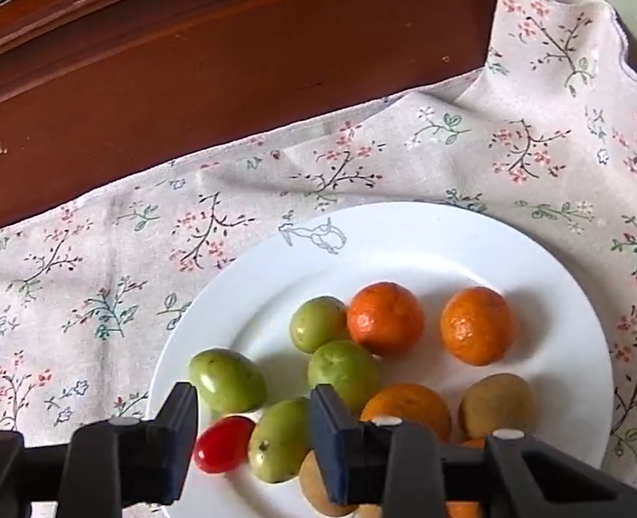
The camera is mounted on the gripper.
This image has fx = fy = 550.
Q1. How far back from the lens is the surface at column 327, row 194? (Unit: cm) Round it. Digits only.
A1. 33

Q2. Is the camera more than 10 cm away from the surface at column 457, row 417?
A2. yes

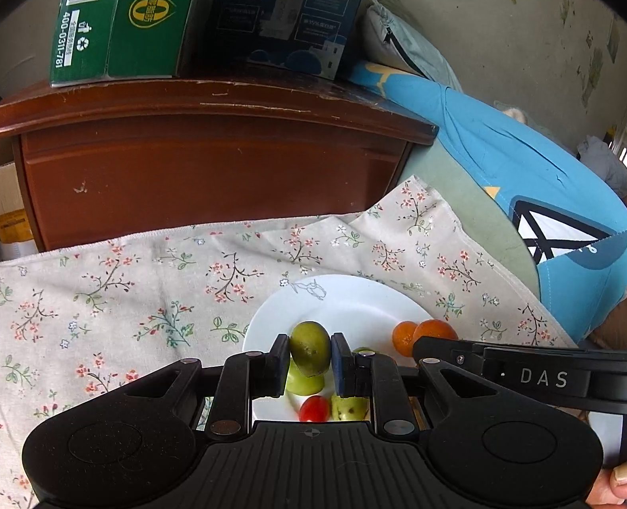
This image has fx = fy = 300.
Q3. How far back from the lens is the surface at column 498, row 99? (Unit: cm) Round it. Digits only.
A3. 82

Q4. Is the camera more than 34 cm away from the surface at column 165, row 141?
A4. no

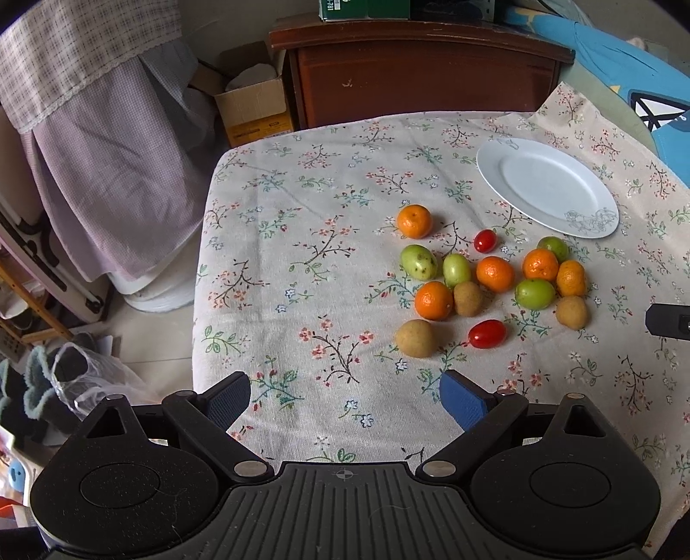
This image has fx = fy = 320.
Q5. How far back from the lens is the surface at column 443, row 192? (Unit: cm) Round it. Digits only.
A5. 33

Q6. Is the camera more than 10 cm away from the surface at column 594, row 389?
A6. yes

